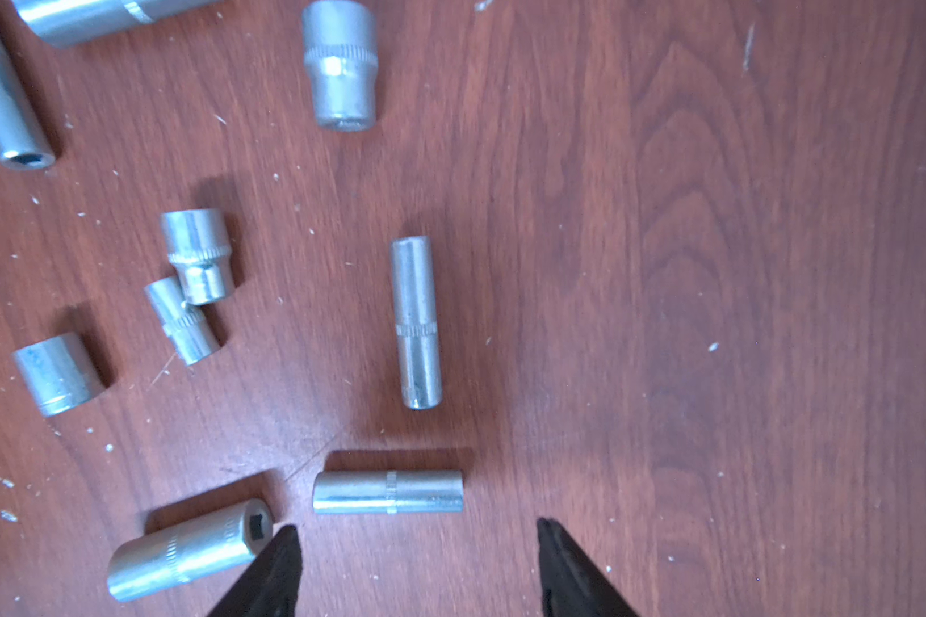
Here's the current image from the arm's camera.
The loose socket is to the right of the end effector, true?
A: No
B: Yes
A
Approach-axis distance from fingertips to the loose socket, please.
2 centimetres
